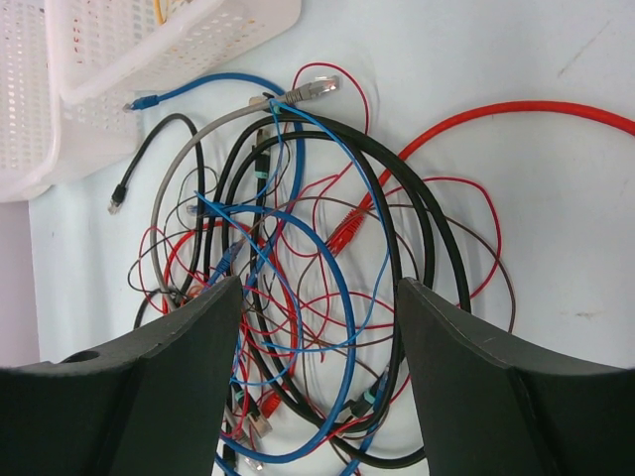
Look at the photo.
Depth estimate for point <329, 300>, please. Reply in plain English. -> I'd say 30.7 cm.
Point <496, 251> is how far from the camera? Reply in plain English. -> Close to 23.4 cm.
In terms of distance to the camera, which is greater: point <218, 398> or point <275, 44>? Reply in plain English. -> Point <275, 44> is the more distant one.
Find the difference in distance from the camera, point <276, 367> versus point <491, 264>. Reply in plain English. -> Looks like 9.5 cm.
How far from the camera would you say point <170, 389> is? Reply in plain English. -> That's 7.9 cm.
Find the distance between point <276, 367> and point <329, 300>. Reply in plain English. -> Straight line: 8.0 cm.
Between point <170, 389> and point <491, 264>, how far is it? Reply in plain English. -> About 20.8 cm apart.
